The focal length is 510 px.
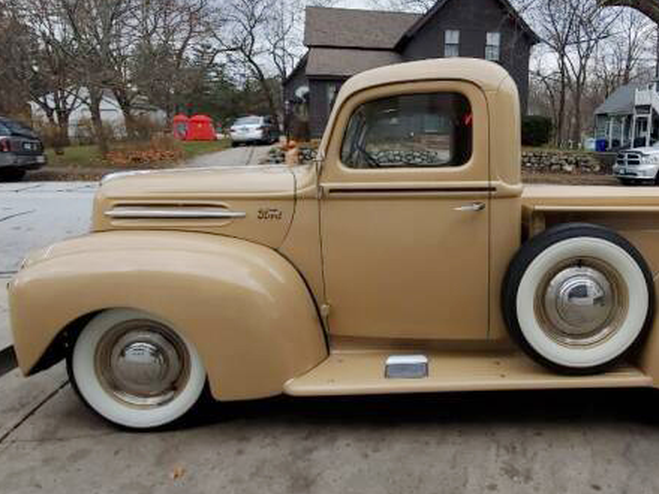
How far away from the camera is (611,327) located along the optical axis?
2439 millimetres

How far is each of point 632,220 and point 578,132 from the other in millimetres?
34032

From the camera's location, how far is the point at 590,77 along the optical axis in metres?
40.9

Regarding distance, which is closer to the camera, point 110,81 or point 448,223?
point 448,223

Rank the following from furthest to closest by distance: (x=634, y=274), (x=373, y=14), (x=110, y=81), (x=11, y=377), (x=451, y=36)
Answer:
(x=373, y=14) → (x=451, y=36) → (x=110, y=81) → (x=11, y=377) → (x=634, y=274)

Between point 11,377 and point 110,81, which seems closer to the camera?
point 11,377

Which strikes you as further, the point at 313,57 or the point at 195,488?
the point at 313,57

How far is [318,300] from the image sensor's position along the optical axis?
2.86m

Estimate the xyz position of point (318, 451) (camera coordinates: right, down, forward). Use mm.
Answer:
(-29, 985, 2649)

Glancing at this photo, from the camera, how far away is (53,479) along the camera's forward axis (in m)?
2.66

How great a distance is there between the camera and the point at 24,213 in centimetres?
904

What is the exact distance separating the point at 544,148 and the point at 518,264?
56.2 ft

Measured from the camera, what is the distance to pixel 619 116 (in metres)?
29.4

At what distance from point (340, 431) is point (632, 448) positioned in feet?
4.83

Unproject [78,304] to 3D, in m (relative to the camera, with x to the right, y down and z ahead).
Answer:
(-1.18, 0.26, 2.75)

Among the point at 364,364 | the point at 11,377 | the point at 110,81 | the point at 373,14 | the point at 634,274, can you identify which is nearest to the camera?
the point at 634,274

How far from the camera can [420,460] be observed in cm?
250

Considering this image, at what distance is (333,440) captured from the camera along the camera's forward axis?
272 centimetres

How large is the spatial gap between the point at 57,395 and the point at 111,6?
14846mm

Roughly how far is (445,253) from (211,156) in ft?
56.3

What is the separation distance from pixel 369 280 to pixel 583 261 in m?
1.12

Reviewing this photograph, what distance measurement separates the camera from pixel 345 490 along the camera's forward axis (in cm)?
237

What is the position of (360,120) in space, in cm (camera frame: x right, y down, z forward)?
(17, -68, 268)
